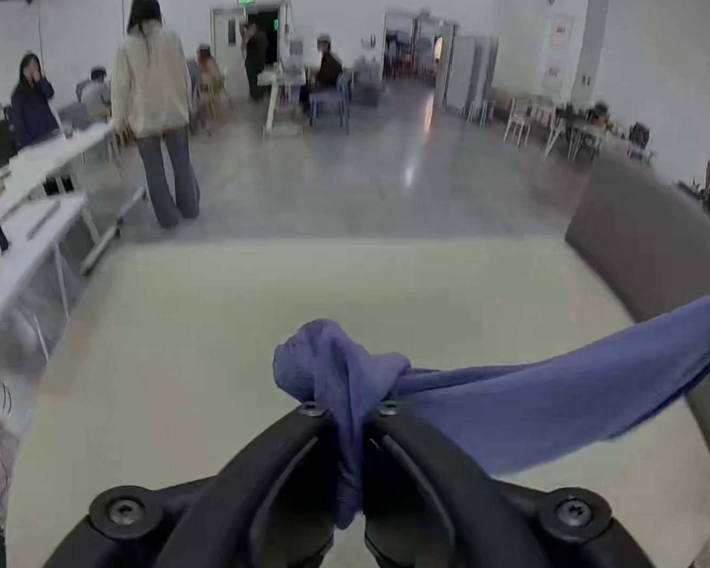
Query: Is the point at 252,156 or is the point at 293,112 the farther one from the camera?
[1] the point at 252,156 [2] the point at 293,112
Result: [2]
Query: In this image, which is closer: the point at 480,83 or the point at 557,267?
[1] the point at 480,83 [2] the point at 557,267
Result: [2]
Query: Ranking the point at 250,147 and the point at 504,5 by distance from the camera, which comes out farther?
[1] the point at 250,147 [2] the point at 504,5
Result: [2]
